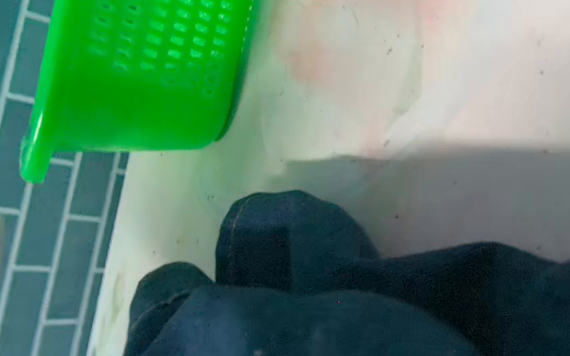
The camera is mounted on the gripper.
Question: Please tell me whether point (x=225, y=248) or point (x=270, y=92) is farther from the camera.
Answer: point (x=270, y=92)

Question: Which would the camera see as farther away: point (x=94, y=22) or point (x=214, y=140)?
Answer: point (x=214, y=140)

Question: Give the depth of point (x=494, y=141) relative to the camera. In cm, please.
Answer: about 12.2 cm

